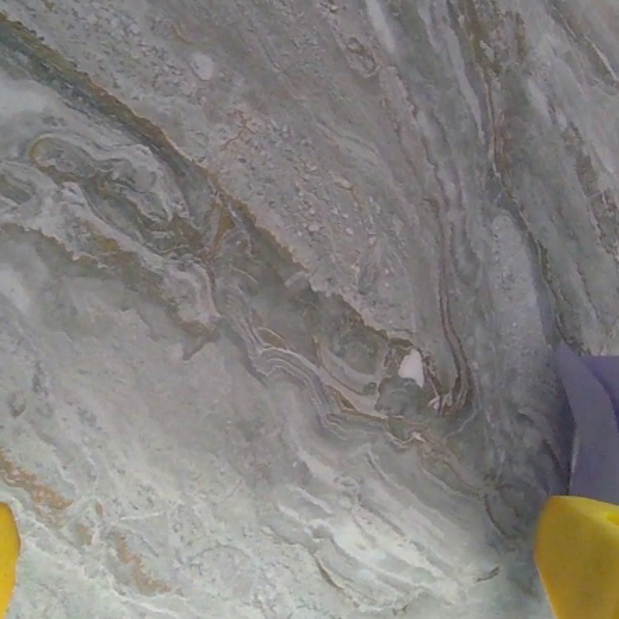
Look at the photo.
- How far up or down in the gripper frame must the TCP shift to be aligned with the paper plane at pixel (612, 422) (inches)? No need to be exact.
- The up/down move of the end effector in its own frame that lines it up with the paper plane at pixel (612, 422) is 6 inches down.
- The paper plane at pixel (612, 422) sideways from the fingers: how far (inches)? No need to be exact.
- The left/right gap between the gripper fingers and the paper plane at pixel (612, 422) measures 9 inches to the right.
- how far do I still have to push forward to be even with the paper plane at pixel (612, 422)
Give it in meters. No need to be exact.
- Along the tool axis, the paper plane at pixel (612, 422) sits beyond the tool tip by 0.23 meters.
